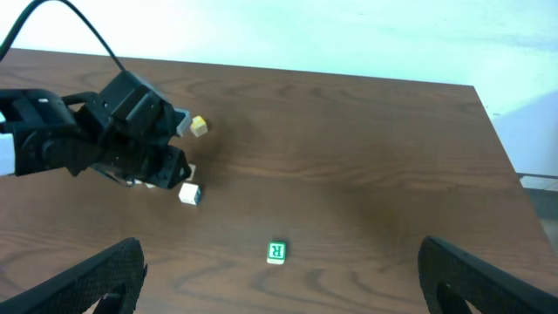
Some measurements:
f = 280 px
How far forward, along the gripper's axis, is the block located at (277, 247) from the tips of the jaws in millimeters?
About 311 millimeters.
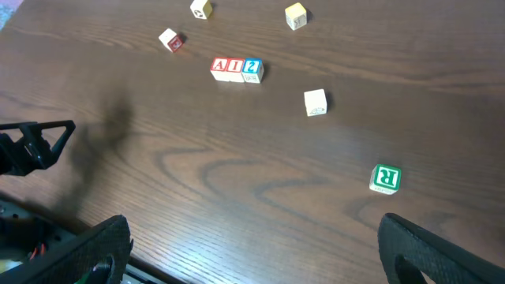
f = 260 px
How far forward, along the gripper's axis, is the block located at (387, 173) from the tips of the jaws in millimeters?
About 214 millimeters.
